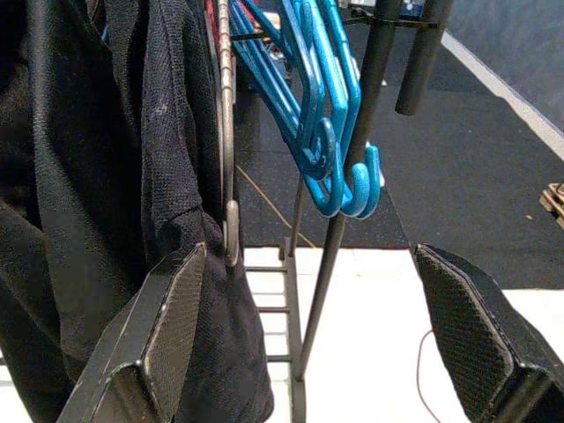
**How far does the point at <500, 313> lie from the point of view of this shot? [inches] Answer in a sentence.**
Its depth is about 2.9in.

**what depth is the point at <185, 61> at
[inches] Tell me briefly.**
Approximately 5.3in.

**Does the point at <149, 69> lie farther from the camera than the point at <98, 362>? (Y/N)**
Y

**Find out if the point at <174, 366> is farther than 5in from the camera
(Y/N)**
N

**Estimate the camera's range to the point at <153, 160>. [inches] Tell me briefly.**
Depth: 5.0in.

